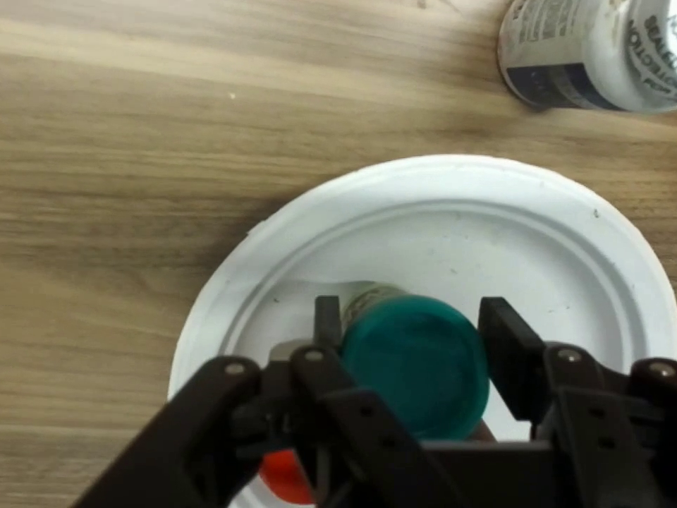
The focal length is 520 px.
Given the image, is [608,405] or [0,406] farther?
[0,406]

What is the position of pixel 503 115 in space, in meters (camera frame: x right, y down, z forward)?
(0.065, -0.055, 0.208)

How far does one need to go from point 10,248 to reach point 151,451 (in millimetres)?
146

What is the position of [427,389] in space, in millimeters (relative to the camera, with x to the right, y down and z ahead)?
(28, 43, 166)

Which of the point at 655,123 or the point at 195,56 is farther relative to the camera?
the point at 655,123

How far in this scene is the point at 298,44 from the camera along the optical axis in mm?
189

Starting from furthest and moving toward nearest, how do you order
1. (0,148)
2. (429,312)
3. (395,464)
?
(0,148), (429,312), (395,464)

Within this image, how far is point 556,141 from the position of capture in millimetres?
215

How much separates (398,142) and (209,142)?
0.07 meters

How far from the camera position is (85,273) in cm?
20.3

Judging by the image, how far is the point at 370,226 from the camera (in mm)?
206

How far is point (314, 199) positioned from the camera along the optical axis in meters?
0.19

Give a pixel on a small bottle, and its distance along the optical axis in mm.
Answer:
[417, 366], 165 mm

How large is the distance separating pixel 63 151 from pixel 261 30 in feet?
0.28

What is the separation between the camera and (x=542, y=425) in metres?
0.12

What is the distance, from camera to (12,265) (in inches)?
7.80

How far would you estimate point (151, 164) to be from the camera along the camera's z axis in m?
0.19

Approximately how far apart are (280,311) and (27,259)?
0.10 m

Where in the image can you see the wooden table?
(40, 212)
